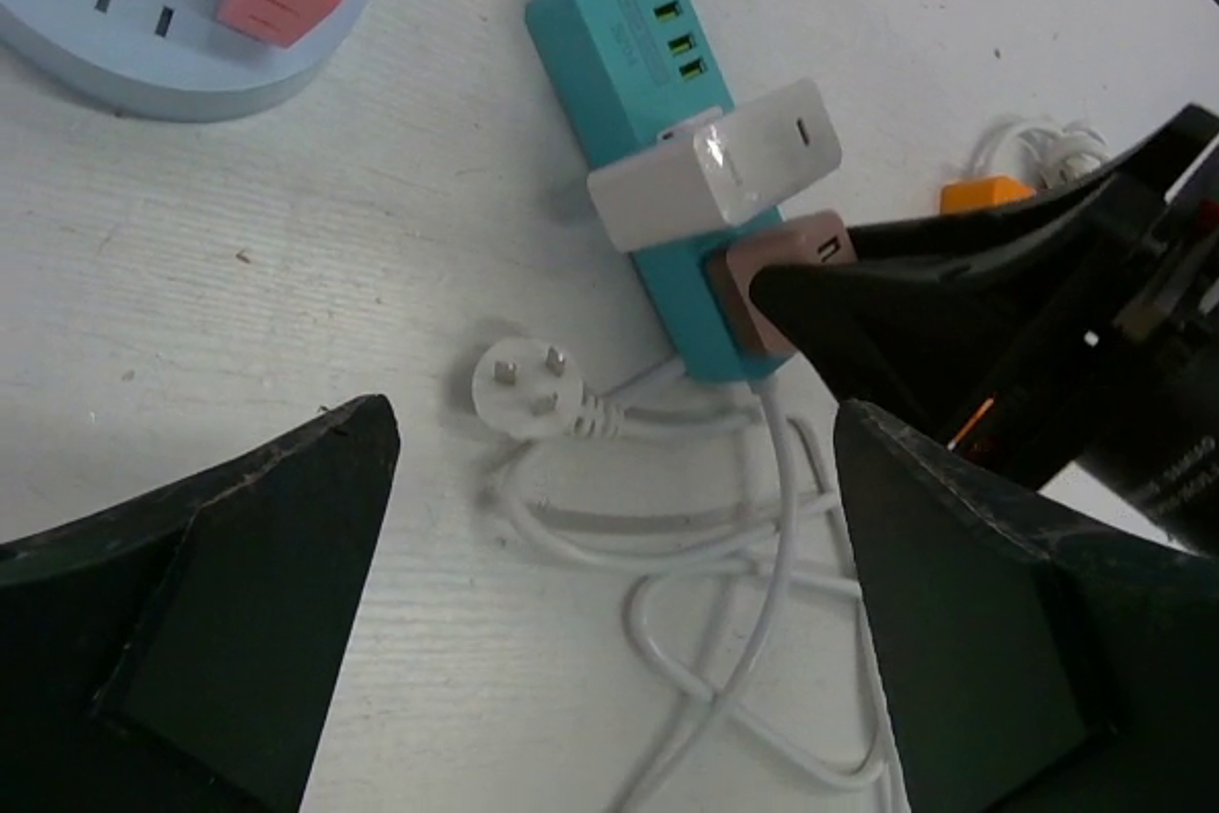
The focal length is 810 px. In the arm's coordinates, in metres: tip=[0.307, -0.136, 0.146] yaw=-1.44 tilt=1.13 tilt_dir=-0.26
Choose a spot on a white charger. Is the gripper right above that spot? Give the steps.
White charger: at (723, 167)
Where the gripper would land: (371, 416)
Error right in the picture ≈ 0.062 m
Error up in the picture ≈ 0.068 m
Picture right, in the arm's axes = (cos(yaw), sin(yaw)) = (cos(-1.44), sin(-1.44)) = (0.130, -0.991)
Picture up, in the arm's axes = (-sin(yaw), cos(yaw)) = (0.991, 0.130)
Move = error right × picture right + error up × picture up = 0.062 × (0.130, -0.991) + 0.068 × (0.991, 0.130) = (0.075, -0.053) m
New position = tip + move = (0.307, -0.136) + (0.075, -0.053) = (0.382, -0.189) m
Length of the move = √(0.075² + (-0.053)²) = 0.092 m
Lined up (within 0.02 m)? 0.092 ≥ 0.02, so no
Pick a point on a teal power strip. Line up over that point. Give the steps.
Teal power strip: at (618, 33)
Where the gripper would land: (371, 416)
Error right in the picture ≈ 0.065 m
Error up in the picture ≈ 0.129 m
Picture right, in the arm's axes = (cos(yaw), sin(yaw)) = (cos(-1.44), sin(-1.44)) = (0.130, -0.991)
Picture up, in the arm's axes = (-sin(yaw), cos(yaw)) = (0.991, 0.130)
Move = error right × picture right + error up × picture up = 0.065 × (0.130, -0.991) + 0.129 × (0.991, 0.130) = (0.136, -0.048) m
New position = tip + move = (0.307, -0.136) + (0.136, -0.048) = (0.443, -0.184) m
Length of the move = √(0.136² + (-0.048)²) = 0.144 m
Already lined up (within 0.02 m)? 0.144 ≥ 0.02, so no
